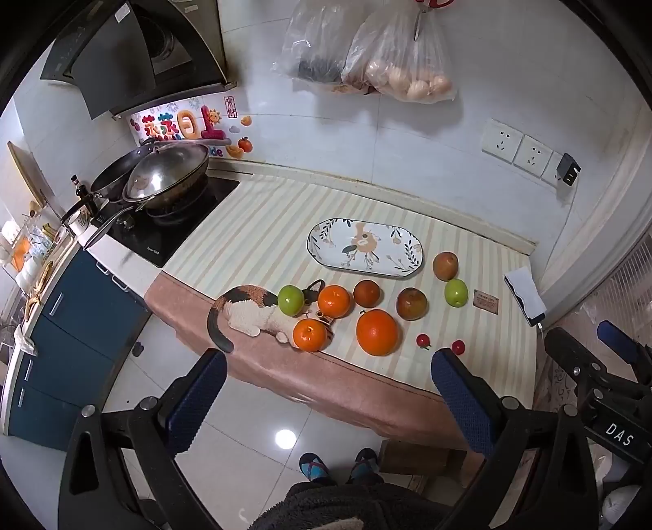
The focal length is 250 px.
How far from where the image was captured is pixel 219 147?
78.8 centimetres

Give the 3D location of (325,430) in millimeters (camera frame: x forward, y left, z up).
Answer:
(1024, 10, -726)

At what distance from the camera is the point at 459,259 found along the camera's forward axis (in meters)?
0.59

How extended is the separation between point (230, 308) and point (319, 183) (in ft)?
1.56

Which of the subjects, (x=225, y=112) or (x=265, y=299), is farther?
(x=225, y=112)

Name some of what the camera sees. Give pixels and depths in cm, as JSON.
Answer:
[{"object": "cat-shaped mat", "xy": [244, 314], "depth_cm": 51.4}, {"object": "green apple", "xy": [290, 299], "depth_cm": 48.4}]

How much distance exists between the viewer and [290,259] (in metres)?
0.60

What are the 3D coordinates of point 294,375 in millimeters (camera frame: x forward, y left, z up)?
(440, 62, -184)

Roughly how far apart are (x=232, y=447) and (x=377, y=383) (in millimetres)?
1003

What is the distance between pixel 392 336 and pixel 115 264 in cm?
85.0

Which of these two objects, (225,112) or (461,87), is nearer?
(461,87)

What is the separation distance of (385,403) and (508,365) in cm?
30.2

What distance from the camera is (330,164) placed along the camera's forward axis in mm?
697

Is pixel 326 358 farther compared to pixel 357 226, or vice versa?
pixel 357 226

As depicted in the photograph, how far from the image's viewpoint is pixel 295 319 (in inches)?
19.93

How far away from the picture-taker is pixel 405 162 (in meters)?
0.59

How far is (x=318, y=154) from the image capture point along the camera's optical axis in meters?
0.68

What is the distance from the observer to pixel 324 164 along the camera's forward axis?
706 millimetres
